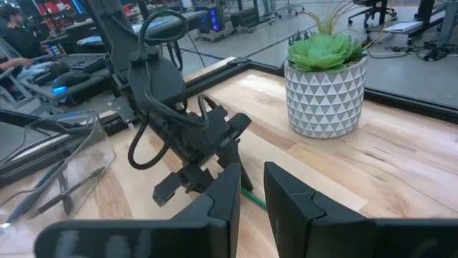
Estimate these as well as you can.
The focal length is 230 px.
### Should the hand be moved left or right to match up with the white patterned pot at x=325, y=95?
right

### How much more forward travel do the fingers need to be level with the white patterned pot at x=325, y=95, in mm? A rough figure will do.
265

